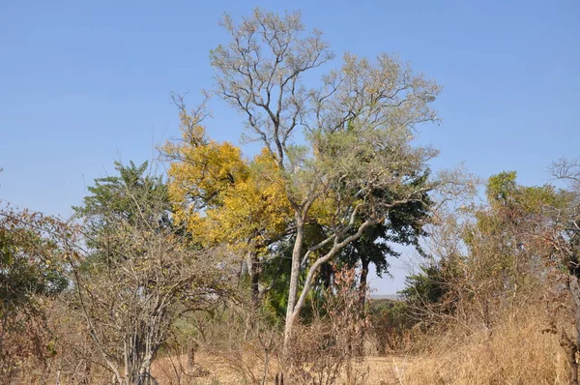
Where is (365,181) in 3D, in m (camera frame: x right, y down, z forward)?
(2.66, -0.39, 20.38)

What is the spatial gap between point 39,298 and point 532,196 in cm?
2388

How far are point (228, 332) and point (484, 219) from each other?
803cm

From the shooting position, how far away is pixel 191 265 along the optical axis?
729cm

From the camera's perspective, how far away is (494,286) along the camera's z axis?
1262 cm

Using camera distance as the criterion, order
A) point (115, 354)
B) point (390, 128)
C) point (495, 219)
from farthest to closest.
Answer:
point (390, 128)
point (495, 219)
point (115, 354)

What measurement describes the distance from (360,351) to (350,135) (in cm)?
1291

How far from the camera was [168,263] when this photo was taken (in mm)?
7027

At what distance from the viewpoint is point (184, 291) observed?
7.43m

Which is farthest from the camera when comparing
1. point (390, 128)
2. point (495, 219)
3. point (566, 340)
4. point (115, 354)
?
point (390, 128)

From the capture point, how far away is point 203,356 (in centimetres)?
1080

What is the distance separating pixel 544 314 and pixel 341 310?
133 inches

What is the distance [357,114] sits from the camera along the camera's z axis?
2305 centimetres

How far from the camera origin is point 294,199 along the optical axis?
21.2m

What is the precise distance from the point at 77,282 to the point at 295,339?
9.17 ft

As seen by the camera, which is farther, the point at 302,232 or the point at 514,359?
the point at 302,232

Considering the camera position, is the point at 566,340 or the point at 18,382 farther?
the point at 18,382

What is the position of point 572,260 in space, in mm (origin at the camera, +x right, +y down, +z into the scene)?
(3096, 746, 6355)

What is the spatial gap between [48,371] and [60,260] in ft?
7.82

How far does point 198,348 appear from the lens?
40.7ft

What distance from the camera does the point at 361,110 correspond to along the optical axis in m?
23.0

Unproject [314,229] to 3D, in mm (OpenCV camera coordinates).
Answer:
(1041, 1571, 24500)
